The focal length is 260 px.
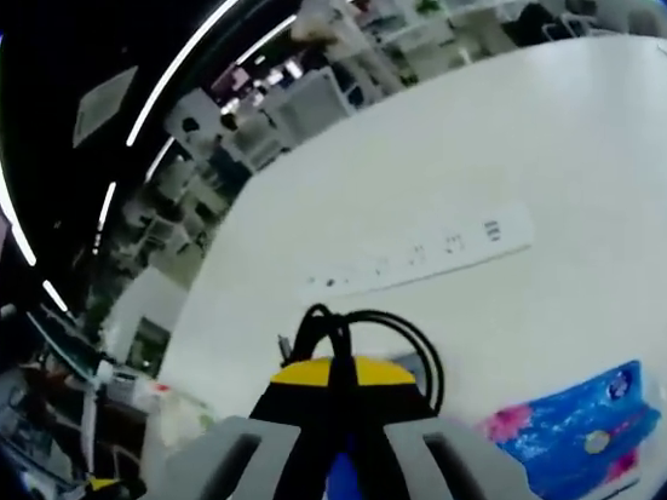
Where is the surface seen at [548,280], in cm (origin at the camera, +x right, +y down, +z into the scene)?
(17.9, 2.7, 15.7)

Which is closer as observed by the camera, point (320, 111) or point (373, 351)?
point (373, 351)

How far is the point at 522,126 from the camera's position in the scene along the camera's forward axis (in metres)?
0.264

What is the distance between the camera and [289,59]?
2.319 metres

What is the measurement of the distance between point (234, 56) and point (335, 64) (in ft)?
10.956

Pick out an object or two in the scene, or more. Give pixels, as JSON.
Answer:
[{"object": "coiled black cable", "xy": [394, 323]}, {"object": "blue packet", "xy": [576, 424]}]

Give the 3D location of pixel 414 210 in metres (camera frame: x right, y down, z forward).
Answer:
(0.101, -0.050, 0.306)

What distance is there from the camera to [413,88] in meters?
0.573

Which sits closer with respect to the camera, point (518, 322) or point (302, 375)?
point (302, 375)

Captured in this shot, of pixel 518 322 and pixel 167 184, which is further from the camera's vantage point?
pixel 167 184

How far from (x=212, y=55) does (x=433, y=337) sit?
5.547 metres

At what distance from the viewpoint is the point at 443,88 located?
18.73 inches

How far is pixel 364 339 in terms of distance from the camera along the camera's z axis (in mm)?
240

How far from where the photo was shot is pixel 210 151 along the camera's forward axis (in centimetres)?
285.4

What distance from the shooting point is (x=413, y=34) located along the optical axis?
1710 mm

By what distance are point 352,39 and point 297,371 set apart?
236.1cm

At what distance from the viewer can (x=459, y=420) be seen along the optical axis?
14.2 centimetres

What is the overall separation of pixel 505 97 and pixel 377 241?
0.367m
